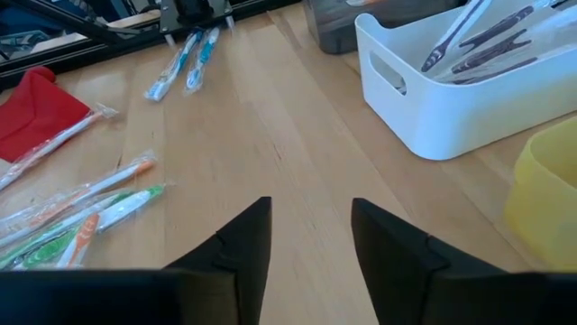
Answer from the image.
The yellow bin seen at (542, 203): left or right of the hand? Right.
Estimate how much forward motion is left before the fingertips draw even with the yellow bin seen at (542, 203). 1.9 in.
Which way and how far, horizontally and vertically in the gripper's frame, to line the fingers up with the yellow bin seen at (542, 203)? 5.2 in to the right and 0.9 in down.
